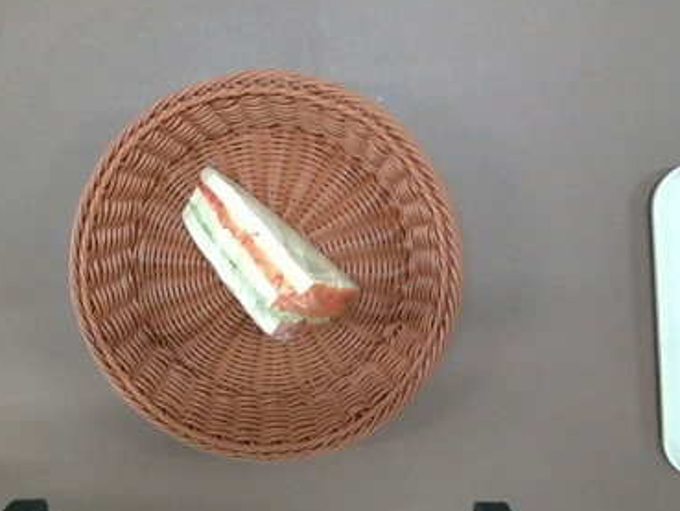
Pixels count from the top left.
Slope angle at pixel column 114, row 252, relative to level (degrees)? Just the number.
58

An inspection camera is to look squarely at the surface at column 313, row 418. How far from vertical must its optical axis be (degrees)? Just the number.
55

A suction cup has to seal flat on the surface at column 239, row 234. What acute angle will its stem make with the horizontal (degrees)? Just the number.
47

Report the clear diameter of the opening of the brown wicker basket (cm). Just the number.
27.4

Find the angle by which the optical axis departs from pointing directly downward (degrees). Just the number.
7

